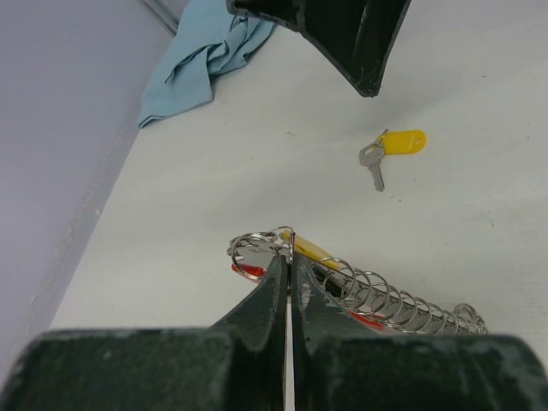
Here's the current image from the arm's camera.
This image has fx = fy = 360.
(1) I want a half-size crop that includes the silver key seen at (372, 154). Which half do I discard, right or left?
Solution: Left.
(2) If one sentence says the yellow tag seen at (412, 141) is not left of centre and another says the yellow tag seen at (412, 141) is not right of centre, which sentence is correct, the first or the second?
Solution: The first.
